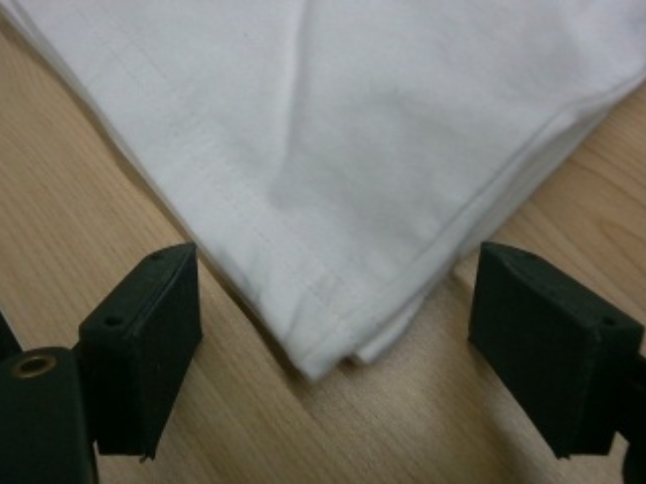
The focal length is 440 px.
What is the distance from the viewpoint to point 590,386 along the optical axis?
0.214 ft

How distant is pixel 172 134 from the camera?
12.2 cm

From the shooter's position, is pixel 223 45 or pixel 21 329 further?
pixel 223 45

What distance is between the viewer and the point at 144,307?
0.07m

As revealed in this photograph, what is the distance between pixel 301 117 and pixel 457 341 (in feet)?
0.23

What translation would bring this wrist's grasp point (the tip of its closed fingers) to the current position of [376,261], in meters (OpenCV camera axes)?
(0.010, -0.002, -0.005)

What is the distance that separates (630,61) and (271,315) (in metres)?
0.12

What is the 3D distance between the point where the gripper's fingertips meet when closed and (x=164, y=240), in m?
0.05

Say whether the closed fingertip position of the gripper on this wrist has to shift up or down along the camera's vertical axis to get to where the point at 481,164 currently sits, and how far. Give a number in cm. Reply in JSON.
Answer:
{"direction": "up", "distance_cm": 2.6}

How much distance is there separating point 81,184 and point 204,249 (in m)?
0.04

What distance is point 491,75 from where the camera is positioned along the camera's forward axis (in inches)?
4.89

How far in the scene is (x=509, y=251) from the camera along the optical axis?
87 millimetres

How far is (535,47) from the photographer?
0.423 ft

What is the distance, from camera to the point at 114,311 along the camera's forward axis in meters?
0.06

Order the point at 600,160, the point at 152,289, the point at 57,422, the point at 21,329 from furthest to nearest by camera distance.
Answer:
the point at 600,160 → the point at 21,329 → the point at 152,289 → the point at 57,422

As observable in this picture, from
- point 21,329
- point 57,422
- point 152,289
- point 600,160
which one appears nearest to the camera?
point 57,422

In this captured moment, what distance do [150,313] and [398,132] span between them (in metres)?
0.08

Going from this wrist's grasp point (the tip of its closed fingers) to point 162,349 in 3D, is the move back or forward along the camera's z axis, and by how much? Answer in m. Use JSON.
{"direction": "back", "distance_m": 0.044}

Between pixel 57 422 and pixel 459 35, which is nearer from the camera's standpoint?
pixel 57 422

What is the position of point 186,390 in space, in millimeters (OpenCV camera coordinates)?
(-32, 35, 102)

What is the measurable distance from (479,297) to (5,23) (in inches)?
7.02

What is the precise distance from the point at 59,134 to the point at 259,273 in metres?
0.08

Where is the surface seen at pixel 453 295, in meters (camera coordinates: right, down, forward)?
(0.033, 0.014, 0.113)

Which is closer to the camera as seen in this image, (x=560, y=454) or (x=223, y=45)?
(x=560, y=454)

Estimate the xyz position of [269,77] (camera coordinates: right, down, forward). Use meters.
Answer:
(-0.016, -0.048, 0.128)

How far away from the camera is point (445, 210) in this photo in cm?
11.0

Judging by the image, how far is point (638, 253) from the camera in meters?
0.12
